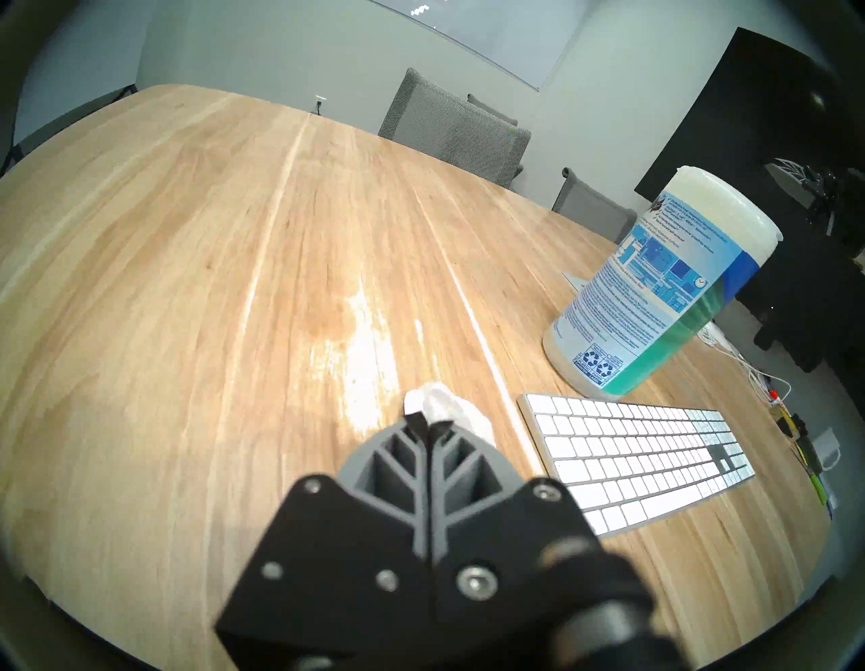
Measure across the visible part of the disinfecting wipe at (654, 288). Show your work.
Physical size ≈ 9.7 cm
Opposite edges: (613, 254), (701, 327)
Size in the image = √((701 - 613)² + (327 - 254)²) = 114 px
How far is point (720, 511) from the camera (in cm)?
27.6
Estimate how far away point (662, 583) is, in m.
0.188
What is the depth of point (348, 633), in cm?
4.2
